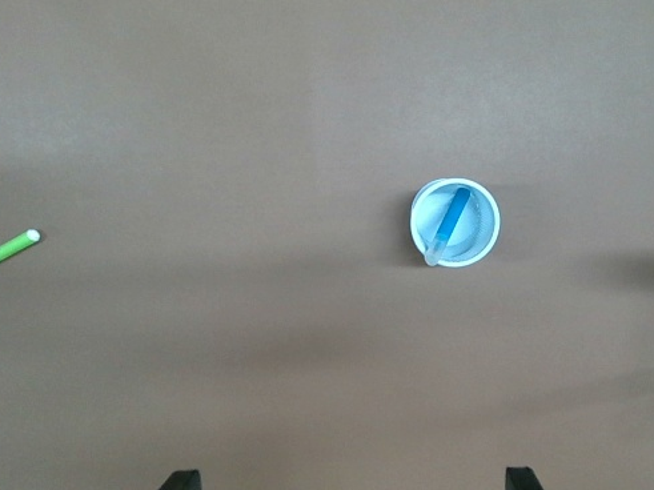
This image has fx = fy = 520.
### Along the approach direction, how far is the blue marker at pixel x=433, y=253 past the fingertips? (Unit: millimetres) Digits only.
367

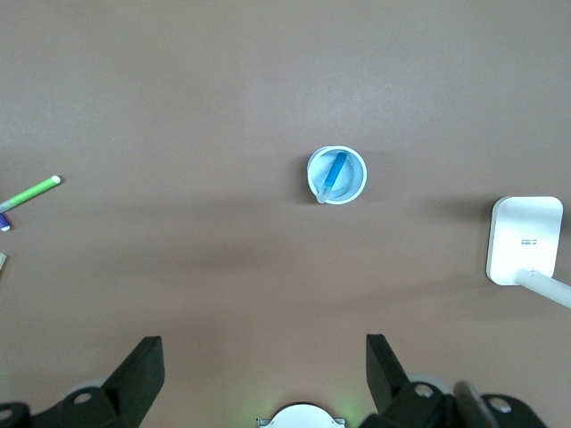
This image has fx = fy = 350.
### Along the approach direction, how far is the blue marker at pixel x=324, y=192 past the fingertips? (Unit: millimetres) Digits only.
368

